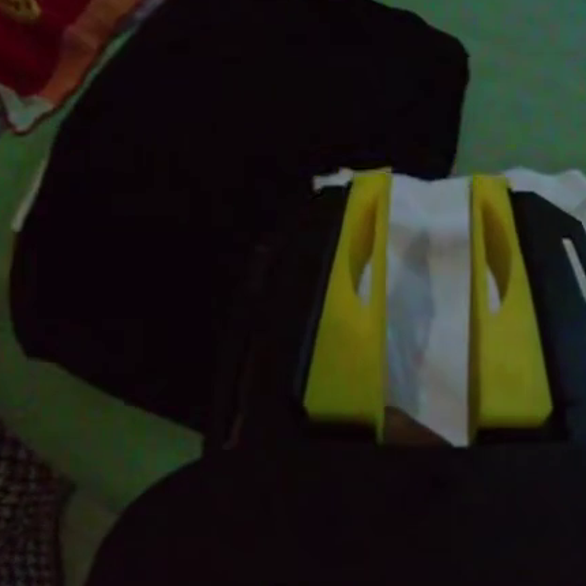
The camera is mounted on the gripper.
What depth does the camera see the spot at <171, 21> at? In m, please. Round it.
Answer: 0.37 meters, roughly.
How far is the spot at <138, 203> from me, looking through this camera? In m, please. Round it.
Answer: 0.35 meters or so.
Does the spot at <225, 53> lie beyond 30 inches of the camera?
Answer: No
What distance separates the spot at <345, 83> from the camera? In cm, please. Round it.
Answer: 38 centimeters or so.
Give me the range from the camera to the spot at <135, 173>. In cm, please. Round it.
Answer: The spot at <135, 173> sits about 35 centimeters away.
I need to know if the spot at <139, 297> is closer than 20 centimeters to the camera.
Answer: No
